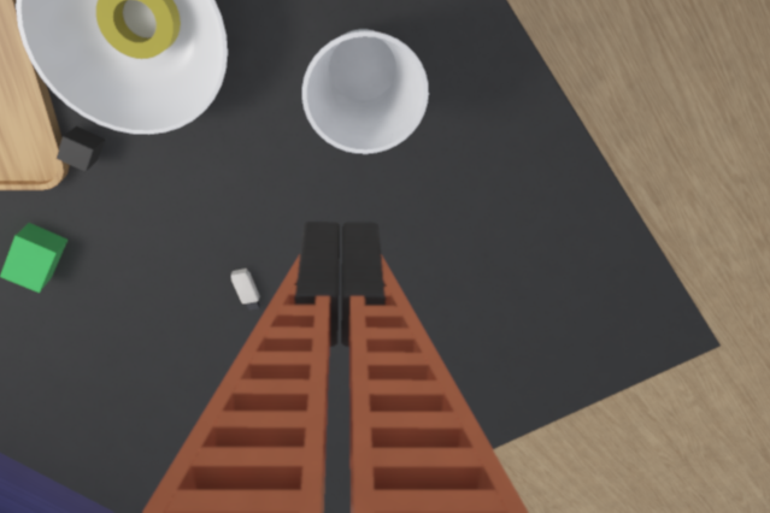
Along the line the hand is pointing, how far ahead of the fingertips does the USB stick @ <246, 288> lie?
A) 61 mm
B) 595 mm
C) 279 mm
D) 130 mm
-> C
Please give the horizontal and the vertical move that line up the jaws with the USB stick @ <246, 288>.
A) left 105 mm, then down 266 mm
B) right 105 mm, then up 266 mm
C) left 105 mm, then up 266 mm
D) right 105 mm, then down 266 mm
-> A
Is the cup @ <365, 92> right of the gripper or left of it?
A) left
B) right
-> B
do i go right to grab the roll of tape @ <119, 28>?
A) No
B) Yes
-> A
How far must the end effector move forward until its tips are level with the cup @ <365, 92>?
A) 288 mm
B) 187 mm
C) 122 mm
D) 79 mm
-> A
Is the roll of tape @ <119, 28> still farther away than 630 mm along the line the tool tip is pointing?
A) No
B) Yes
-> A
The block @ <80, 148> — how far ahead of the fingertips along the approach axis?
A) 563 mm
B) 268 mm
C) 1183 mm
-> B
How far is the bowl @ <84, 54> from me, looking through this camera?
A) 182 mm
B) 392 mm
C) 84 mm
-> B
